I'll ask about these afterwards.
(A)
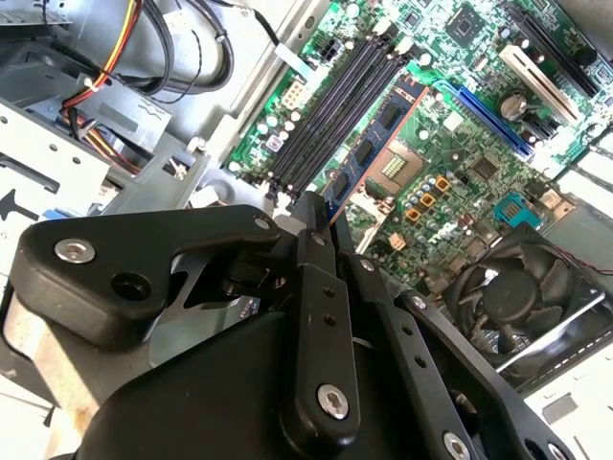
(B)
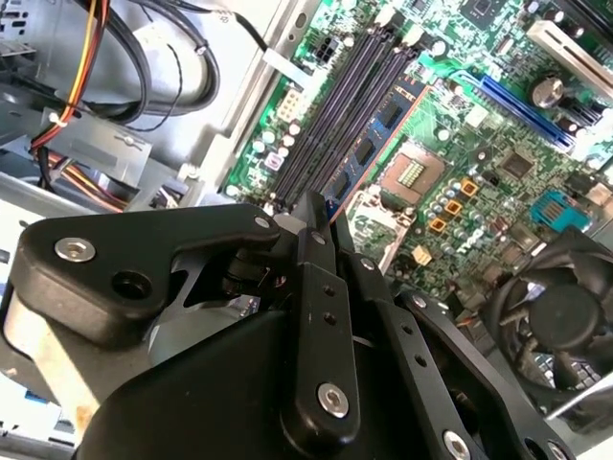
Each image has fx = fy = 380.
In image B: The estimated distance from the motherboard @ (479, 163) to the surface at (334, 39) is 5.6 inches.
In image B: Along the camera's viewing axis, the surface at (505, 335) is 10.5 inches out.
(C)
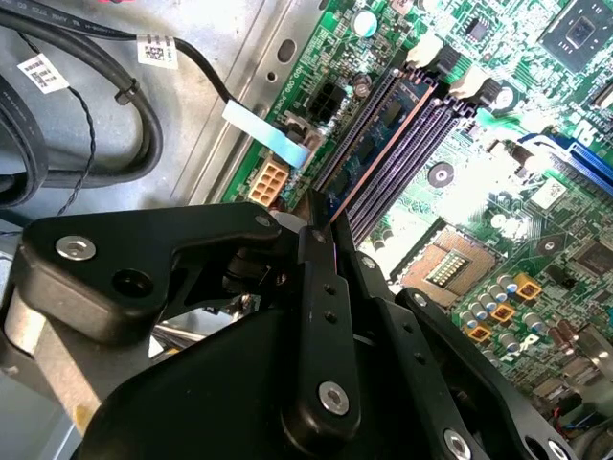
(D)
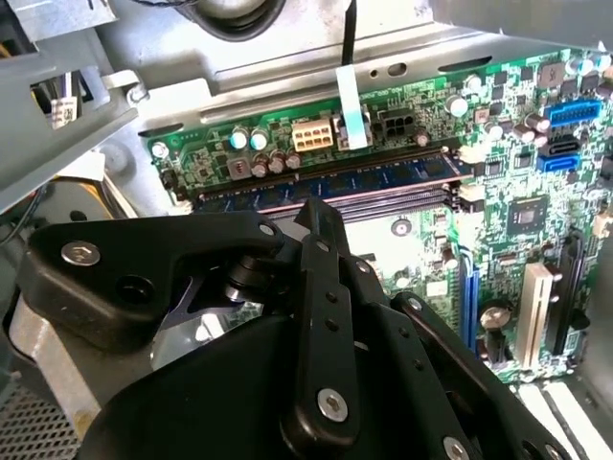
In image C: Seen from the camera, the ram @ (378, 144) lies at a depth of 6.0 inches.
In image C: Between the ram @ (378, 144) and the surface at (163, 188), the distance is 4.1 inches.
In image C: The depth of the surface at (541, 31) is 5.6 inches.
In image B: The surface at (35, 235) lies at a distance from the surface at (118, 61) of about 8.9 inches.
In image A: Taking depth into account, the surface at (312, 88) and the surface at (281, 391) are 10.2 inches apart.
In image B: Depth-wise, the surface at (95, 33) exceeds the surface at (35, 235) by 5.1 inches.
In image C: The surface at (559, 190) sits 7.0 inches from the camera.
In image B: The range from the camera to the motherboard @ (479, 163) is 11.2 inches.
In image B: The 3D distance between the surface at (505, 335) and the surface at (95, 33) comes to 12.4 inches.
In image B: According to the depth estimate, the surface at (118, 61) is 9.8 inches from the camera.
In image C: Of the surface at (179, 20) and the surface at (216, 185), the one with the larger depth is the surface at (216, 185).
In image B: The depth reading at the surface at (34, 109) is 8.7 inches.
